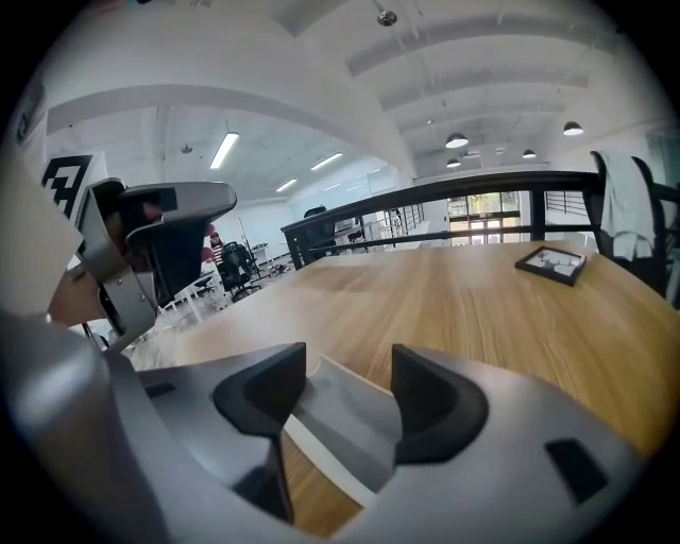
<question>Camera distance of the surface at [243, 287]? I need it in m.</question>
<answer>3.03 meters</answer>
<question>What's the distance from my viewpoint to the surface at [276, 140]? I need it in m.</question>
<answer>3.41 meters</answer>
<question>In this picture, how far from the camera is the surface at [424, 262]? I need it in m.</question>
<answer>0.51 meters</answer>
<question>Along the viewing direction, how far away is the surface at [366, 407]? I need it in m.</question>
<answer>0.13 meters</answer>
